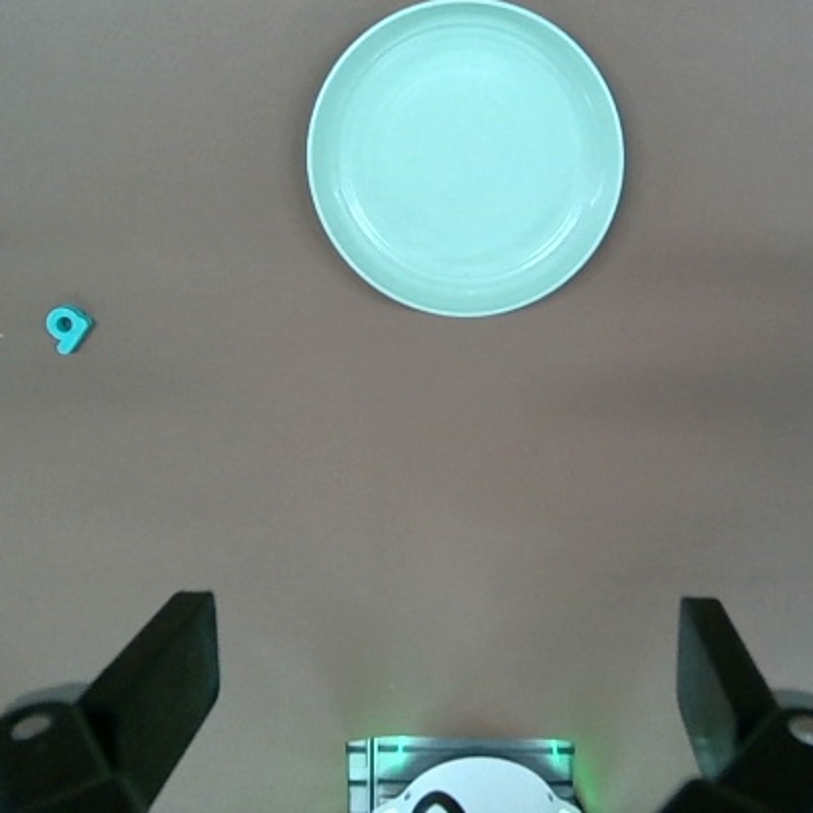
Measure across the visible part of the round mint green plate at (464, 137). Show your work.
Real size ≈ 19.7 cm
Opposite edges: (309, 157), (622, 157)
Apparent size = 622 - 309 = 313 px
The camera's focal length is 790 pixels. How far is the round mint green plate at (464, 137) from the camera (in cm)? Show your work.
Depth = focal length · real size / apparent size = 790 · 19.7 / 313 = 49.7 cm
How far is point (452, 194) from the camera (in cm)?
51.9
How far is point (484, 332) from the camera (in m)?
0.556
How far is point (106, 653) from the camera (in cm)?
63.5
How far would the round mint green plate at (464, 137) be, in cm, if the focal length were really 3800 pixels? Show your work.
Depth = focal length · real size / apparent size = 3800 · 19.7 / 313 = 239.2 cm
